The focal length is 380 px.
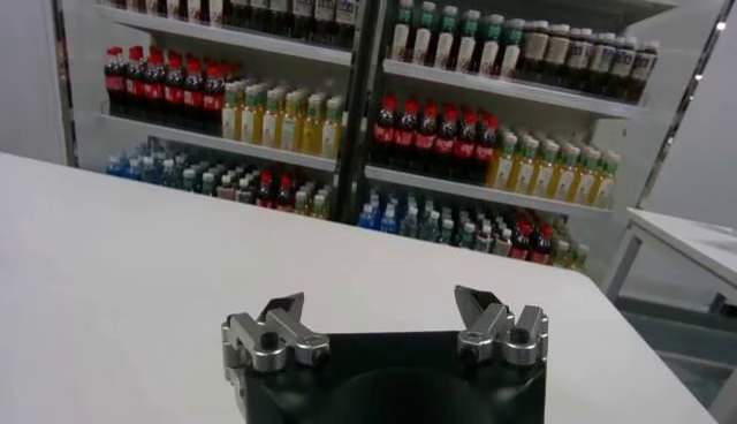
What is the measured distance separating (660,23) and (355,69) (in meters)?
1.047

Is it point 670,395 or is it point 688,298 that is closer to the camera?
point 670,395

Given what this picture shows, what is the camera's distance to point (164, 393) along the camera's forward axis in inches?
11.90

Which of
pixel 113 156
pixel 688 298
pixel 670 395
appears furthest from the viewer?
pixel 688 298

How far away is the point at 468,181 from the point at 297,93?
2.240 ft

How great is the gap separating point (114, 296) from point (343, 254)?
0.286 meters

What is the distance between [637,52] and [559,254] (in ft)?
2.302

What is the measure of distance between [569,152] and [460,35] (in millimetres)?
544

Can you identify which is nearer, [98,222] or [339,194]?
[98,222]

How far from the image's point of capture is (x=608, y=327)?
0.512 m

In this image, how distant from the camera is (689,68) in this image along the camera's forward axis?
3.660 ft

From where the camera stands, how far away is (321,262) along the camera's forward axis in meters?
0.536

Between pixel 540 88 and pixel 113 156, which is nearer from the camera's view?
pixel 540 88

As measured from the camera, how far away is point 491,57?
1245 mm

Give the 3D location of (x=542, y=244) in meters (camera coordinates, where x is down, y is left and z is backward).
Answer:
(0.102, -0.621, -1.387)

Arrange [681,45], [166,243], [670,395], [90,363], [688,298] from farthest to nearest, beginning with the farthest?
[688,298] → [681,45] → [166,243] → [670,395] → [90,363]

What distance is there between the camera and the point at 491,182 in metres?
1.362

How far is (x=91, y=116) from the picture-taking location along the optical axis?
139.4 centimetres

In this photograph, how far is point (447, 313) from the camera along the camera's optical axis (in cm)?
47.5

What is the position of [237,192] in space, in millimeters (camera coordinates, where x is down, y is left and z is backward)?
(-88, 500, -1413)

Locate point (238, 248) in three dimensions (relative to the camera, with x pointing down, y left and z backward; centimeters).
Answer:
(4.4, 18.5, -52.8)

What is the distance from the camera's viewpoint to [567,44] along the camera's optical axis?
121.1 centimetres

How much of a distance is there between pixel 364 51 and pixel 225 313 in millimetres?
974
